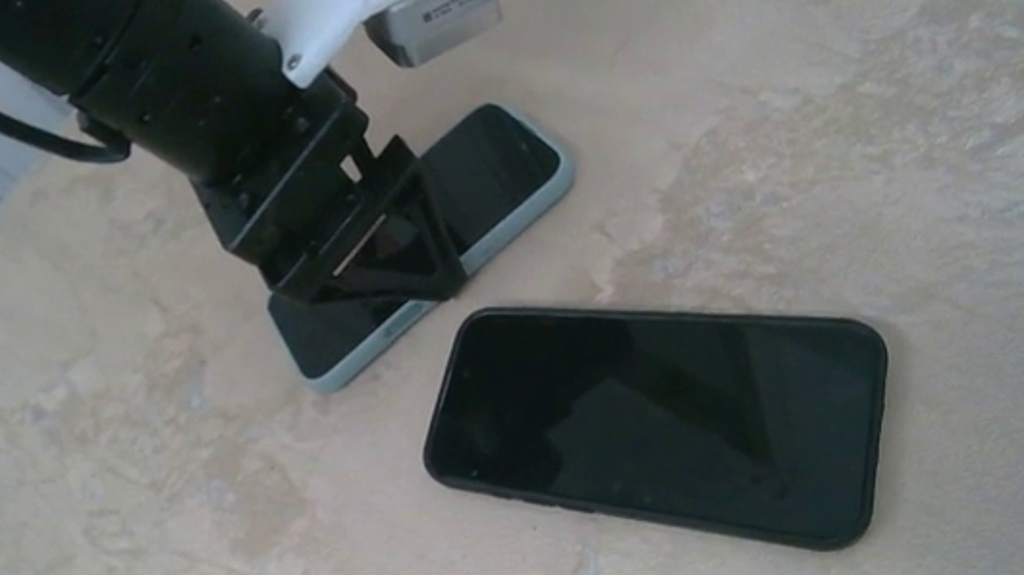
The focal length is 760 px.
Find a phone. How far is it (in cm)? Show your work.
Location: (710, 423)
Edge pixels: (440, 393), (877, 439)
Size in pixels = √((877 − 440)² + (439 − 393)²) = 439 px
Real size ≈ 15.0 cm
Depth = focal length × real size / size in pixels = 760 × 15.0 / 439 = 26.0 cm
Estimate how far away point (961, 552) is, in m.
0.207
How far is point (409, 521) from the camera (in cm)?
29.4
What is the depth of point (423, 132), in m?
0.384
